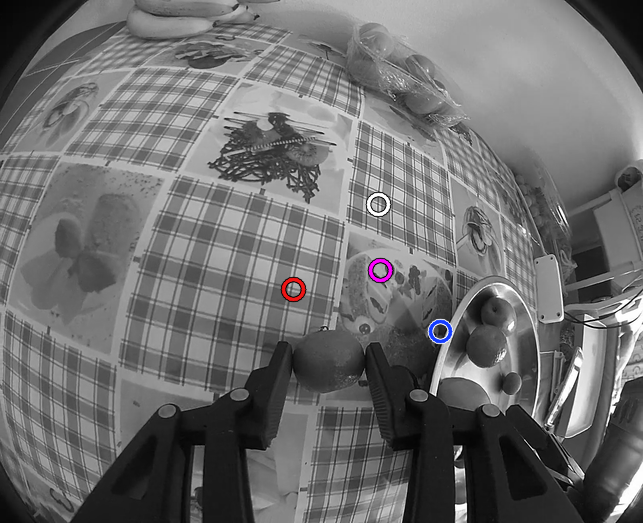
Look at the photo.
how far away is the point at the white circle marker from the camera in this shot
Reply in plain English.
From the viewpoint of this photo, the point at the white circle marker is 7.6 inches away.
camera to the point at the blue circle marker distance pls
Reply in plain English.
In this image, the depth of the point at the blue circle marker is roughly 7.6 inches.
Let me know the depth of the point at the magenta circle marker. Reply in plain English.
From the viewpoint of this photo, the point at the magenta circle marker is 7.0 inches away.
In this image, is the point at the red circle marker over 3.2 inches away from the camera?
yes
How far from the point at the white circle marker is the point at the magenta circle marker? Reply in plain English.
The real-world distance between the point at the magenta circle marker and the point at the white circle marker is approximately 2.3 inches.
